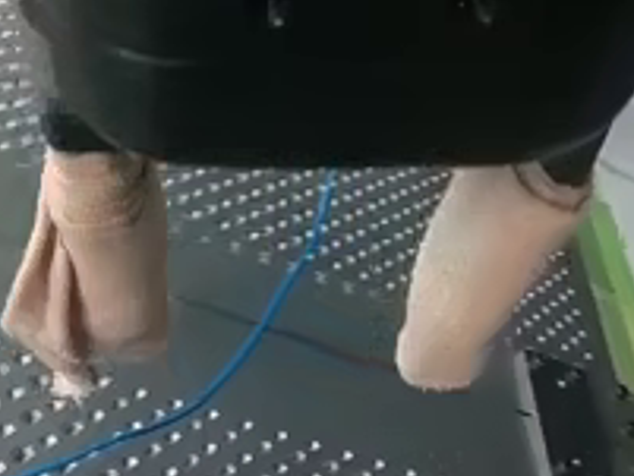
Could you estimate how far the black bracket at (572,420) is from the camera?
The depth of the black bracket at (572,420) is 0.624 m.
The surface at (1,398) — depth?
The z-distance from the camera to the surface at (1,398) is 0.432 m.
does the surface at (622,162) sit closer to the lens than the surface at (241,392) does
No
